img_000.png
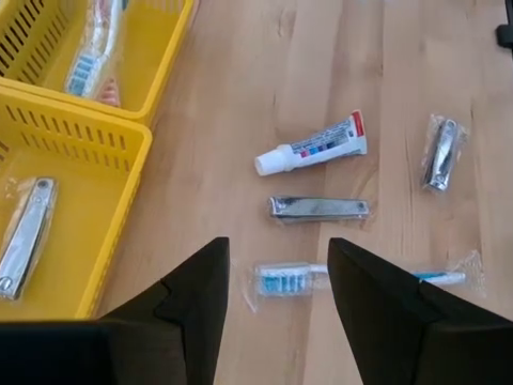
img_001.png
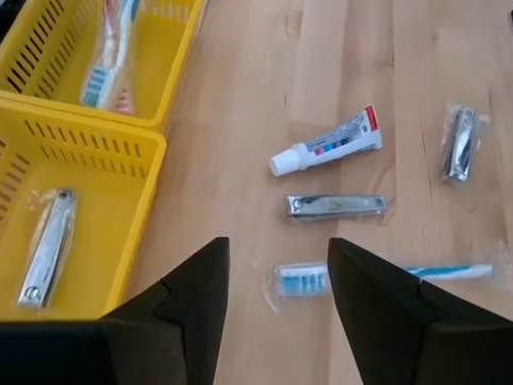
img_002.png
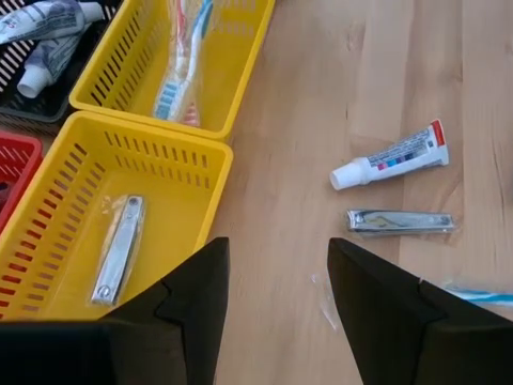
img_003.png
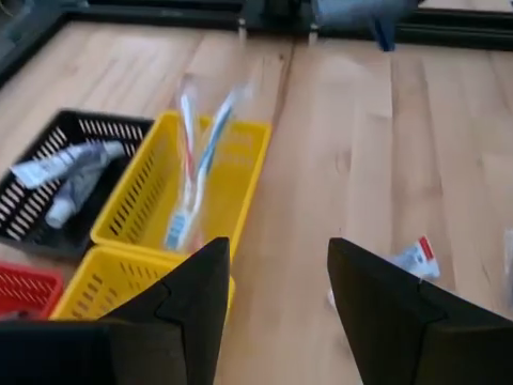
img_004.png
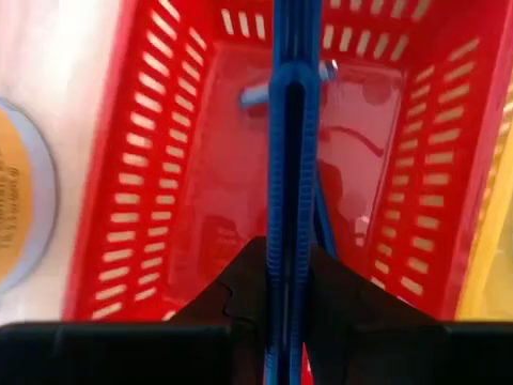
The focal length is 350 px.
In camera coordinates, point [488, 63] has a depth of 9.6 centimeters.
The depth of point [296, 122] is 6.7 centimeters.
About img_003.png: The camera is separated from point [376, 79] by 46.3 centimeters.
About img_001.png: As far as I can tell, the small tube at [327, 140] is 26.4 centimeters from the camera.
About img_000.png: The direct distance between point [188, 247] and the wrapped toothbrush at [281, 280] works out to 6.8 centimeters.
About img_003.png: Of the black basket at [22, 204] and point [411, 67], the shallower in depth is the black basket at [22, 204].
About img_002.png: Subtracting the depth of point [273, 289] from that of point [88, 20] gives 6.4 centimeters.
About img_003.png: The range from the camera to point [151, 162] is 32.8 centimeters.
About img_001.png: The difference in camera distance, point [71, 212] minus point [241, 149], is -4.2 centimeters.
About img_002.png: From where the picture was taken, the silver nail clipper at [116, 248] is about 23.6 centimeters away.
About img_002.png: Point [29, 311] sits 21.7 centimeters from the camera.
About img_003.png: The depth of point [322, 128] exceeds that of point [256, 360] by 15.0 centimeters.
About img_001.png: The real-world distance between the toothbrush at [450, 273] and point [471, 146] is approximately 11.6 centimeters.
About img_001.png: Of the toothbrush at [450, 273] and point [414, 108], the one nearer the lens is the toothbrush at [450, 273].
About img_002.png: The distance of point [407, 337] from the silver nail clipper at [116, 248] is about 21.3 centimeters.
